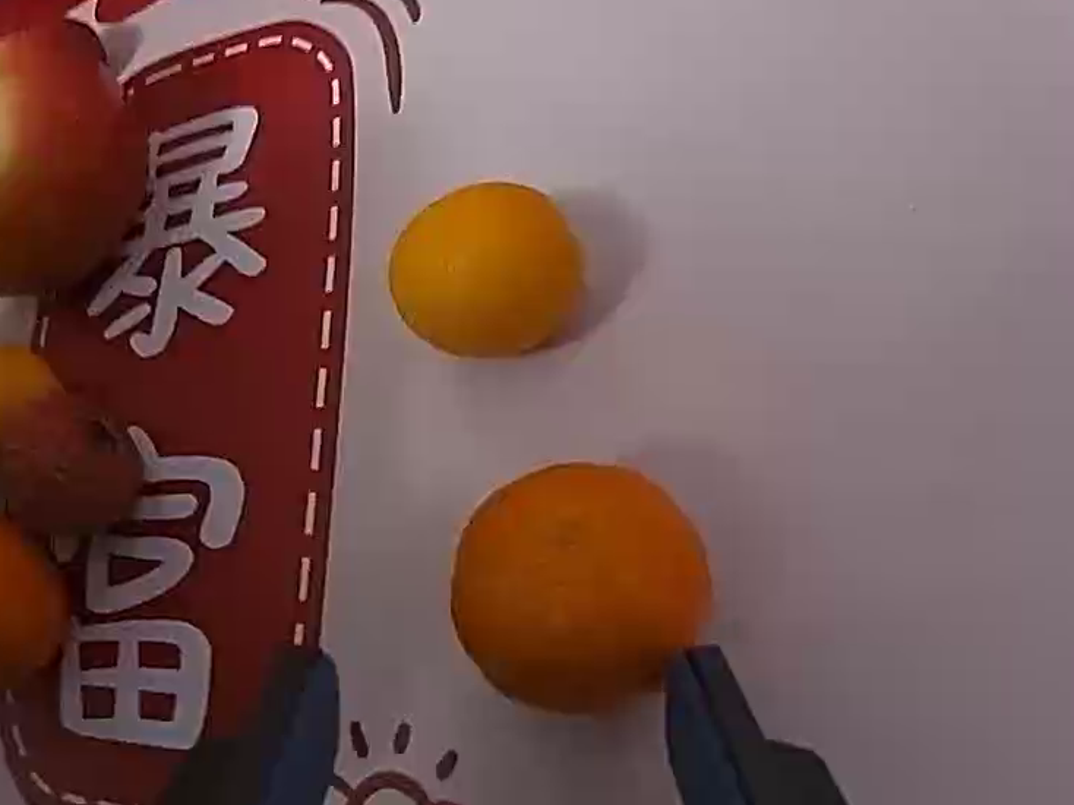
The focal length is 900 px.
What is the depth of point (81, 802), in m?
0.172
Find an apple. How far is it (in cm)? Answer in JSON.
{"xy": [13, 164], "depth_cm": 17.4}
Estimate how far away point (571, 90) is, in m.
0.189
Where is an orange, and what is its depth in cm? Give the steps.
Location: (583, 574)
Edges: (452, 588), (710, 588)
Apparent size = 710 - 452 = 258 px
Physical size ≈ 3.9 cm
Depth = focal length * physical size / apparent size = 900 * 3.9 / 258 = 13.6 cm
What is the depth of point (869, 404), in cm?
15.1
